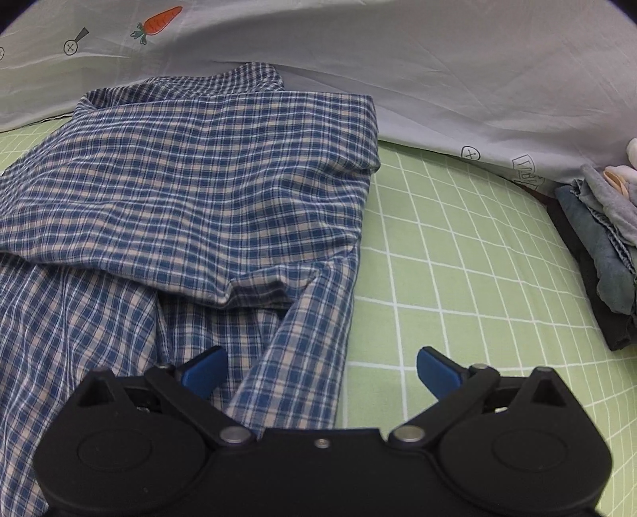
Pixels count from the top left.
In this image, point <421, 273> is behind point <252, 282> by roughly 71 mm.
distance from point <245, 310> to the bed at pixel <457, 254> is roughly 191 mm
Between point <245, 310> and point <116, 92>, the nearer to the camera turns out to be point <245, 310>.
